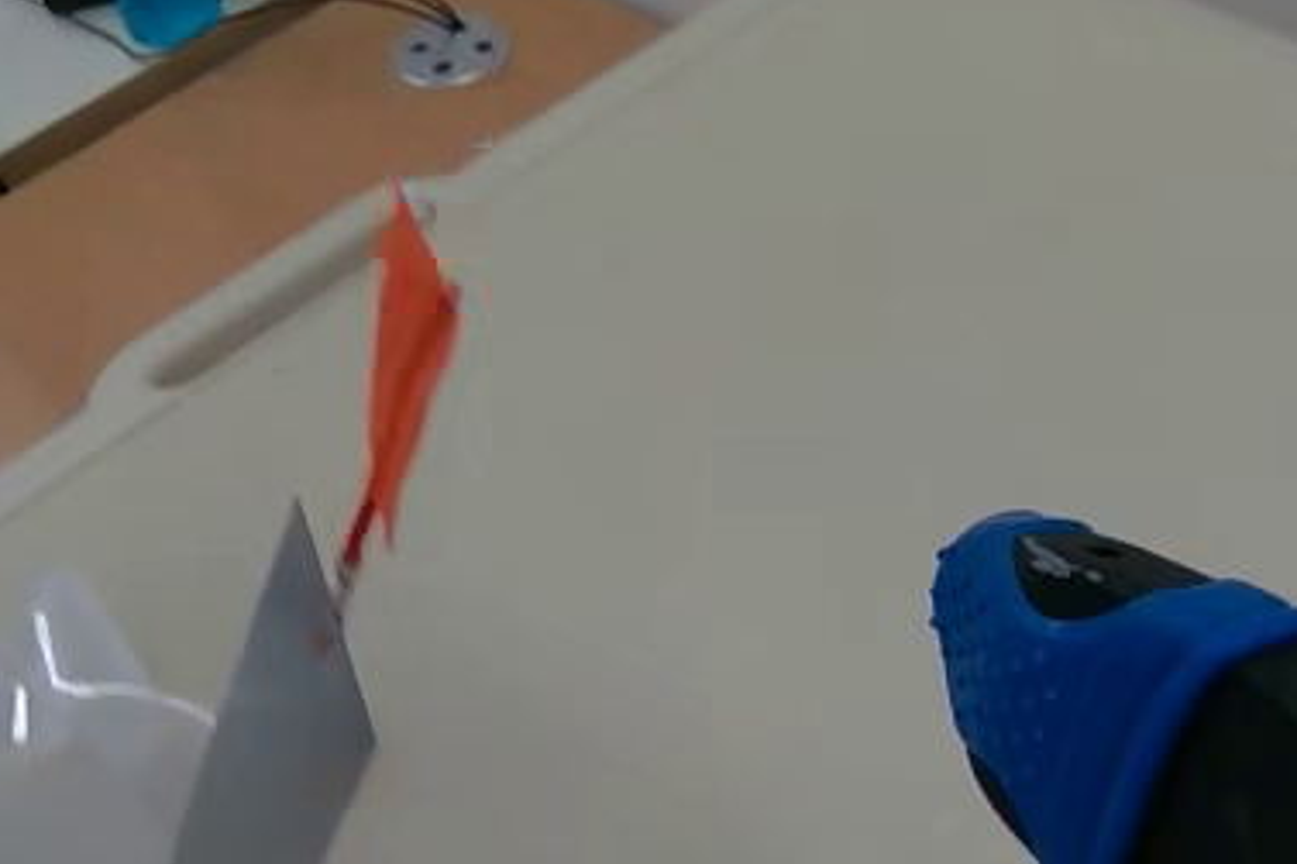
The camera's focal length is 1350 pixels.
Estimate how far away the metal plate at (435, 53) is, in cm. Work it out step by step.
Real size ~ 7.3 cm
Edge pixels: (392, 60), (508, 43)
Size in the image = sqrt((508 - 392)**2 + (60 - 43)**2) = 117 px
Depth = focal length * real size / size in the image = 1350 * 7.3 / 117 = 84.2 cm
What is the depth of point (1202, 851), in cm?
8.6
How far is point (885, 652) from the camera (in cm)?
29.5
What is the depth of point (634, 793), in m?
0.28
